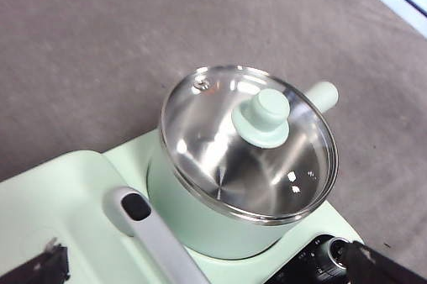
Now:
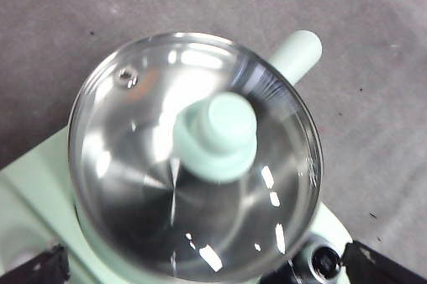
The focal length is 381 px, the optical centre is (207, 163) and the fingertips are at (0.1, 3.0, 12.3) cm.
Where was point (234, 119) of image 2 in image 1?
[274, 103]
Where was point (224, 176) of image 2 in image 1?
[266, 143]
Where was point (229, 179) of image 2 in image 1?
[269, 146]
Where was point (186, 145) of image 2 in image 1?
[241, 122]
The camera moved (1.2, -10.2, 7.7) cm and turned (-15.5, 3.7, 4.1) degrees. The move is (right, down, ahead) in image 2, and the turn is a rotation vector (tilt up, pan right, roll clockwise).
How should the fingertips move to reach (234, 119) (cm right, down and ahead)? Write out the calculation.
In image 1: (274, 103)
Lens distortion: small
Without the rotation = (274, 103) rotated by (15.5, -3.7, -4.1) degrees = (245, -13)
Disparity in y = -13 − 119 = -132 px
Pixels from centre = -13 − 163 = -176 px
Depth = (focal length × move down − pixels from centre × move ahead) ÷ disparity = (381 × (-10.2) − (-176) × 7.7) ÷ (-132) = (-3886.2 − (-1355.2)) ÷ (-132) = -2531 ÷ (-132) = 19.2 cm
Right of the camera = (x − centre x) × depth ÷ focal length = (234 − 207) × 19.2 ÷ 381 = 1.4 cm
Down from the camera = (y − centre y) × depth ÷ focal length = (119 − 163) × 19.2 ÷ 381 = -2.2 cm
From the fingertips = (right, down, depth) − fingertips = (1.4, -2.2, 19.2) − (0.1, 3.0, 12.3) = (1.3, -5.2, 6.9) cm
Is that point where the fingertips would close? no
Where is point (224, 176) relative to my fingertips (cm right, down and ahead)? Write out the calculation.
In image 1: (266, 143)
Lens distortion: small
Without the rotation = (266, 143) rotated by (15.5, -3.7, -4.1) degrees = (238, 33)
Disparity in y = 33 − 176 = -143 px
Pixels from centre = 33 − 163 = -130 px
Depth = (focal length × move down − pixels from centre × move ahead) ÷ disparity = (381 × (-10.2) − (-130) × 7.7) ÷ (-143) = (-3886.2 − (-1001)) ÷ (-143) = -2885.2 ÷ (-143) = 20.2 cm
Right of the camera = (x − centre x) × depth ÷ focal length = (224 − 207) × 20.2 ÷ 381 = 0.9 cm
Down from the camera = (y − centre y) × depth ÷ focal length = (176 − 163) × 20.2 ÷ 381 = 0.7 cm
From the fingertips = (right, down, depth) − fingertips = (0.9, 0.7, 20.2) − (0.1, 3.0, 12.3) = (0.8, -2.3, 7.9) cm
Is that point where the fingertips would close? no
